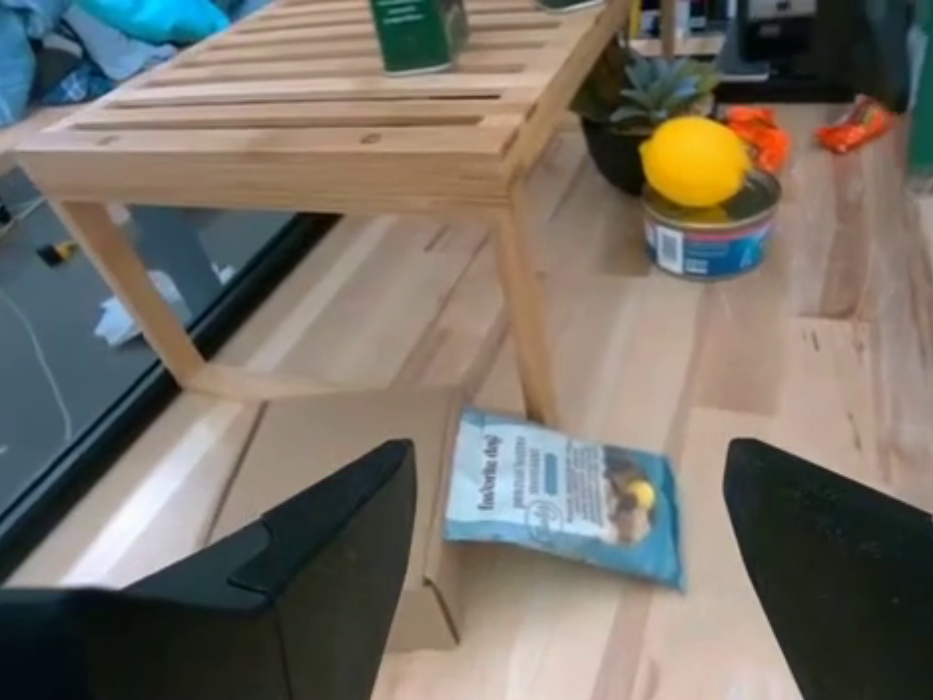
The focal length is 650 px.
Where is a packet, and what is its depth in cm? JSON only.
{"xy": [569, 495], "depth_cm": 26.9}
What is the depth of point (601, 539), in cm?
26.3
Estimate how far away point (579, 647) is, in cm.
26.2
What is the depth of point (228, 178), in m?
0.27
